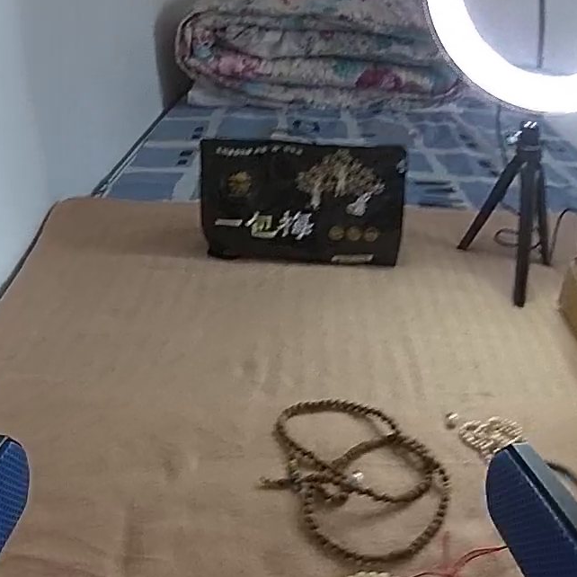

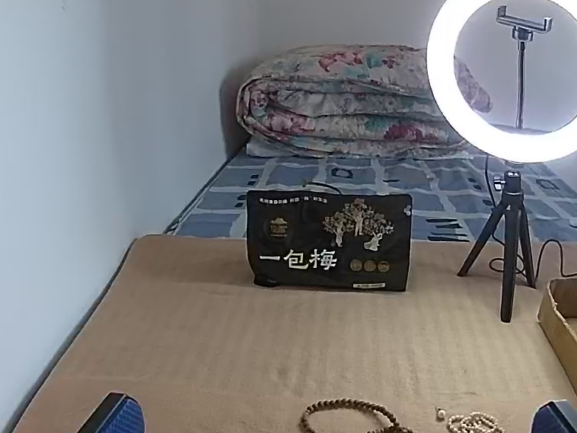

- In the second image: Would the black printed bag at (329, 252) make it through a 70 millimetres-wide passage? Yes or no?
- no
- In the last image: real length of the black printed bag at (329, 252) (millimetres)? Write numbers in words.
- two hundred thirty-seven millimetres
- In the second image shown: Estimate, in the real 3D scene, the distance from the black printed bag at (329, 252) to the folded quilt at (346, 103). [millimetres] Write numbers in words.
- seven hundred seventy-one millimetres
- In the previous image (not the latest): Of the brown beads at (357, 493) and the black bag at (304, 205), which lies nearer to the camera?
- the brown beads
